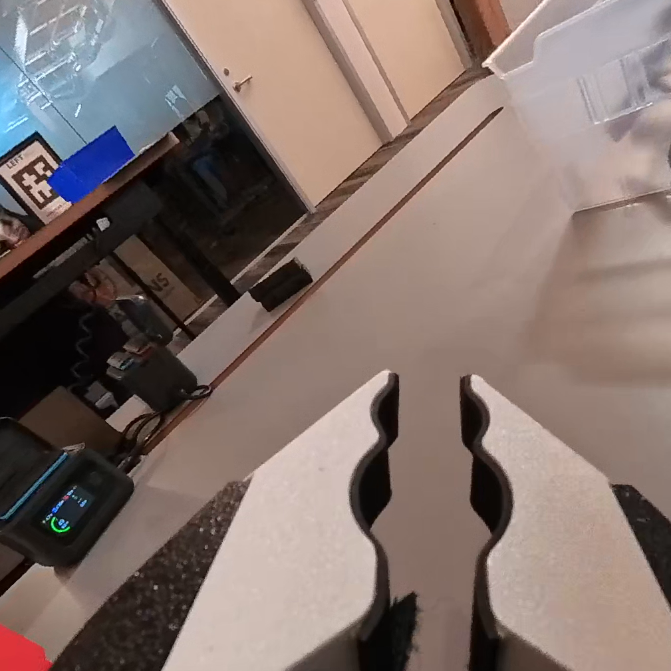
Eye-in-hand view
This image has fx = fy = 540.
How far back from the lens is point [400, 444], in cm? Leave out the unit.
26.6
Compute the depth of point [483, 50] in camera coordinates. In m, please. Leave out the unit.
3.555
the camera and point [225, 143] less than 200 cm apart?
nope
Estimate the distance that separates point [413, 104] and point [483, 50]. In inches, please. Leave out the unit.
52.6
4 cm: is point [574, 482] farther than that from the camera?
yep
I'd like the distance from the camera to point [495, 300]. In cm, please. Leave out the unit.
32.0
